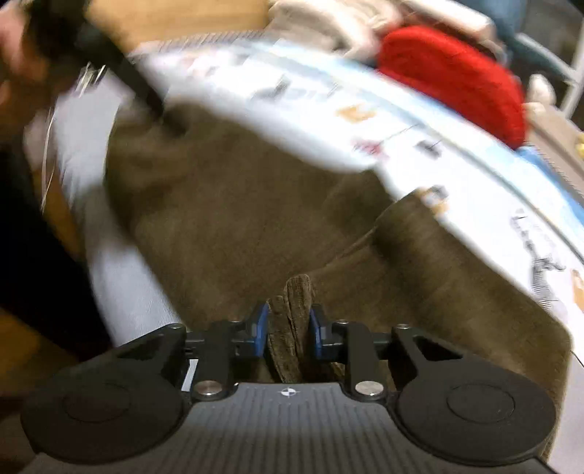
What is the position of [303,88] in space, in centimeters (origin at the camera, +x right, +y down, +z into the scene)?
(3.5, -39.0, 60.3)

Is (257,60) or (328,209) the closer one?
(328,209)

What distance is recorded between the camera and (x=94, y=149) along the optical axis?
0.332 metres

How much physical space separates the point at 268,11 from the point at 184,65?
67.2cm

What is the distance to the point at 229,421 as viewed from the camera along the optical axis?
46mm

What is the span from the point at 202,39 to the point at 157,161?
3.387 feet

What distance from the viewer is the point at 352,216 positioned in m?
0.282

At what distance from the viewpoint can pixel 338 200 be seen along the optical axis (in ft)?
0.951

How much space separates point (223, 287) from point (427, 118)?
0.709 meters

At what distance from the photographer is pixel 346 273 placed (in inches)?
9.30

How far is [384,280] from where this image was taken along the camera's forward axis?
234 mm

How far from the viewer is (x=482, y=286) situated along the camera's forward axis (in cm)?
20.8

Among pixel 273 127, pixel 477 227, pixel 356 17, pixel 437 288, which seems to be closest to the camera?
pixel 437 288

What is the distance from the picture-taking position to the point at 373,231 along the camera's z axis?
260mm

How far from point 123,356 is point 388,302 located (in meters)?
0.207

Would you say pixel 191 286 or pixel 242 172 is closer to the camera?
pixel 191 286

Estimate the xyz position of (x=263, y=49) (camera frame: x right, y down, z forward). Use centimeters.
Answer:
(-10.1, -76.5, 86.8)

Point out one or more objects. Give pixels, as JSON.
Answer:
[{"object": "pants", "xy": [292, 321]}]
